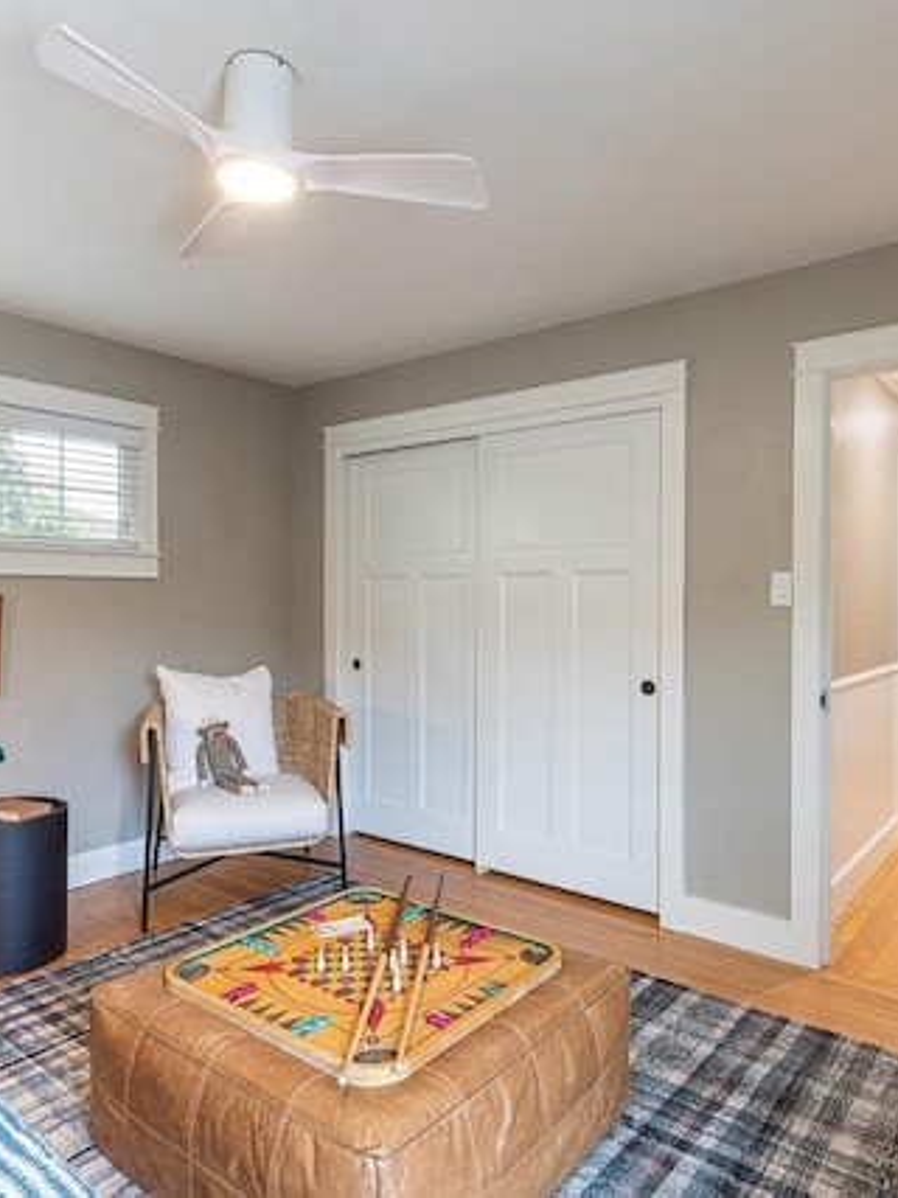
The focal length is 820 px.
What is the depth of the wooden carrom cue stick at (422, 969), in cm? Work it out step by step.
Edges: (445, 873), (395, 1067)
True size ≈ 37.7 cm
Size in pixels = √((445 - 395)² + (1067 - 873)²) = 200 px
Distance = focal length · true size / size in pixels = 820 · 37.7 / 200 = 154.6 cm
